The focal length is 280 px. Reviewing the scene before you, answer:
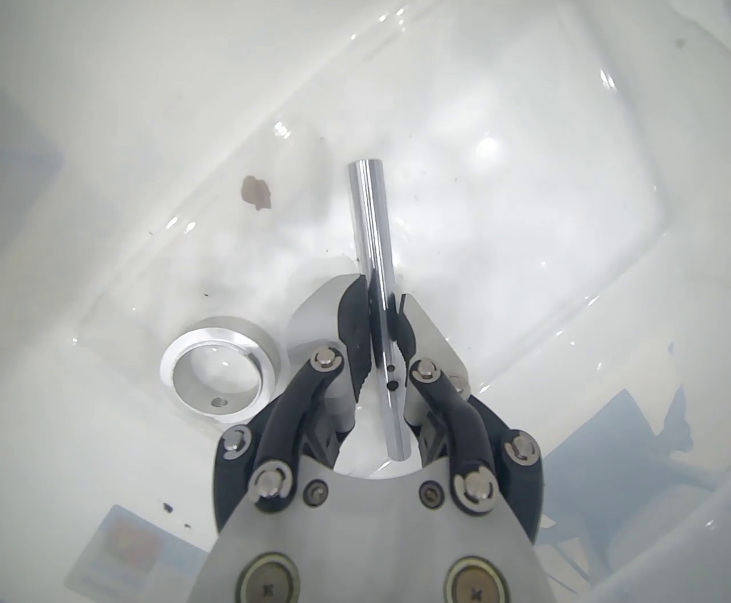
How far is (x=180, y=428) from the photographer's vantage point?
14.4 centimetres

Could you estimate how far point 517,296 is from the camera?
0.494 feet

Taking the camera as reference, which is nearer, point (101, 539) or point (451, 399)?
point (451, 399)

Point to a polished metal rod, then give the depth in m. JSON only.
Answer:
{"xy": [368, 216], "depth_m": 0.124}

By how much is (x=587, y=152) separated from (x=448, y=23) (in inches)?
3.63

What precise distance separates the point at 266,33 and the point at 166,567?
32.0cm

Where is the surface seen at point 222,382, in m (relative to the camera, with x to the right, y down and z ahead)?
(-0.072, 0.040, 0.138)

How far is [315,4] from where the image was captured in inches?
3.83

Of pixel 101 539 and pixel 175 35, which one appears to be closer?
pixel 175 35

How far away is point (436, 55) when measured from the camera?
0.361ft

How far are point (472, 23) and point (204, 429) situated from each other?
0.769 ft

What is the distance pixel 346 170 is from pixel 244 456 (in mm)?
114

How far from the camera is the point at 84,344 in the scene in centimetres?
12.3

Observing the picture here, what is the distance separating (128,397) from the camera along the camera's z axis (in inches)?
5.29

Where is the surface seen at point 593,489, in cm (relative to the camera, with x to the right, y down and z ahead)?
(20.2, 16.3, 22.1)

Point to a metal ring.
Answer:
[170,372]

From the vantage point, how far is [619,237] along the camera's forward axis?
0.486 feet

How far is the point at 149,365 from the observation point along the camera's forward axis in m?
0.132

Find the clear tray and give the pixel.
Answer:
[541,172]

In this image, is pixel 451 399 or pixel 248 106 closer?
pixel 451 399
